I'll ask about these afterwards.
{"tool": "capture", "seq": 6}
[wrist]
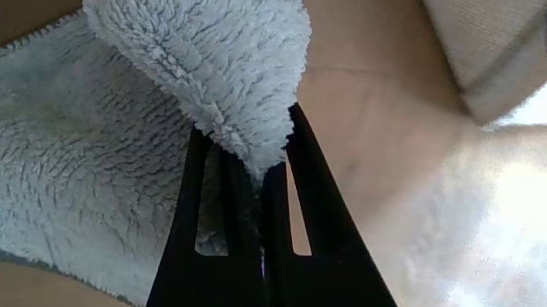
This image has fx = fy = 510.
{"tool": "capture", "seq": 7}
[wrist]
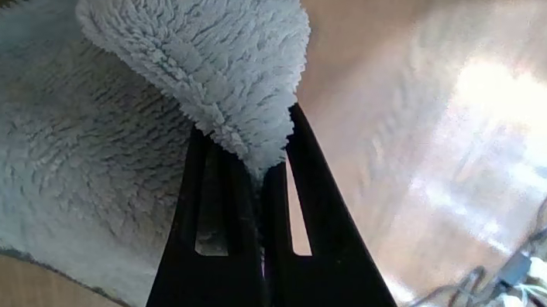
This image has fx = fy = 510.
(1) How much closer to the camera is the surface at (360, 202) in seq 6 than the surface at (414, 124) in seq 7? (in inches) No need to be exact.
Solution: 4 inches
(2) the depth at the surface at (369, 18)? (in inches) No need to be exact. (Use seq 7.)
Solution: 14 inches
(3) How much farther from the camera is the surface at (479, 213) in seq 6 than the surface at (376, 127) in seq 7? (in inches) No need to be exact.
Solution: 4 inches
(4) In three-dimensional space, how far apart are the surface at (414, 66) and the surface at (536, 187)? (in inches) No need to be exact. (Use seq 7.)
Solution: 27 inches
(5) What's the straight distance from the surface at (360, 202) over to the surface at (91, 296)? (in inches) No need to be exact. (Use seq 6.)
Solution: 9 inches
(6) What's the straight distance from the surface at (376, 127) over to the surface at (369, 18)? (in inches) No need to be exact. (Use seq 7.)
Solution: 5 inches
